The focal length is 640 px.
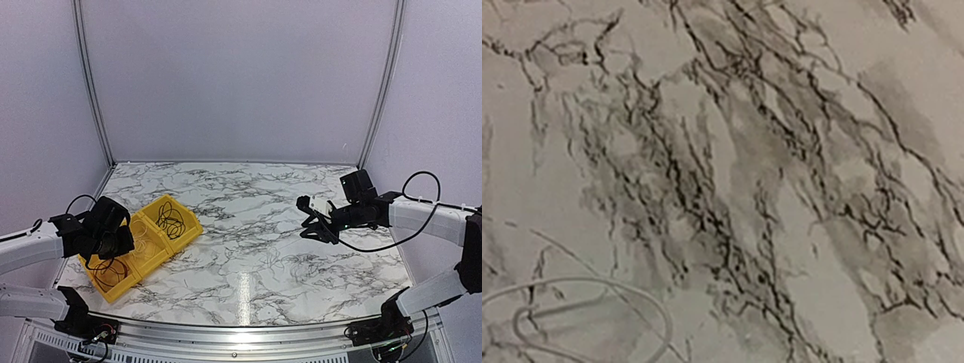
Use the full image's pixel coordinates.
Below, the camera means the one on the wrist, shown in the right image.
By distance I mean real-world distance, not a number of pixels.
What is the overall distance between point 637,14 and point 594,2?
2.1cm

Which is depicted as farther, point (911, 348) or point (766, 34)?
point (766, 34)

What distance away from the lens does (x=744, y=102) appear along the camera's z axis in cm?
26.2

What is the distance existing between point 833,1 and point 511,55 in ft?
0.49

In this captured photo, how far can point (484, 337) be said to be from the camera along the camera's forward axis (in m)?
0.20

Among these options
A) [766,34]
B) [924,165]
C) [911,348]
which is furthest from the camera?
[766,34]

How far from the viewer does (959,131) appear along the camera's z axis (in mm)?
270

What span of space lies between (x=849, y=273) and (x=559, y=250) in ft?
0.35

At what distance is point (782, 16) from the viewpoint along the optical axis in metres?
0.29

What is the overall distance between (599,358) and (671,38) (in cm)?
14.0

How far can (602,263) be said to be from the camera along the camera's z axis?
22.3 cm

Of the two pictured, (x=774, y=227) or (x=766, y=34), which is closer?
(x=774, y=227)

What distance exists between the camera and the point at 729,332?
0.22 meters

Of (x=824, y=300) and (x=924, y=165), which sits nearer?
(x=824, y=300)

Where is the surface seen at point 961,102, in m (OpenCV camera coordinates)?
(0.107, -0.038, 0.278)

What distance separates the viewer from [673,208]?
23.6 centimetres

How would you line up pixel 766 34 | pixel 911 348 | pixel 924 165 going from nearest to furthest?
pixel 911 348 < pixel 924 165 < pixel 766 34

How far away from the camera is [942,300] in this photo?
0.23 meters

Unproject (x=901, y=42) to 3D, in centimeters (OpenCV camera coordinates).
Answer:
(8.3, -6.6, 29.0)

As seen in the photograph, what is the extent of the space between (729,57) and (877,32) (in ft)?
0.24

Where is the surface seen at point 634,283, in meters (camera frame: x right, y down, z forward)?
(-0.031, 0.035, 0.221)

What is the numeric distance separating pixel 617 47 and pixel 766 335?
0.445 feet

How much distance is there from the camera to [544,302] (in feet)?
0.70
